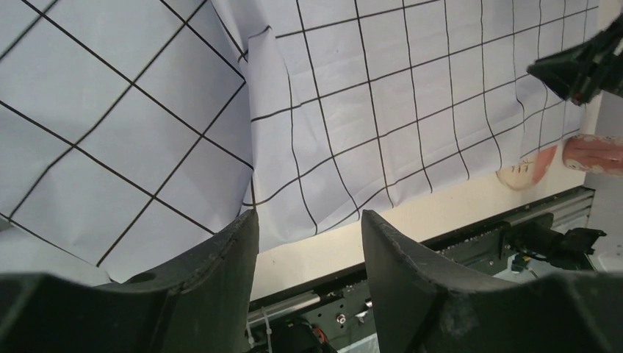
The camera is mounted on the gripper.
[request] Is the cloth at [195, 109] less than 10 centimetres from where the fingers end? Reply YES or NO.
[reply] NO
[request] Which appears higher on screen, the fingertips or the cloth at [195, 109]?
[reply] the cloth at [195, 109]
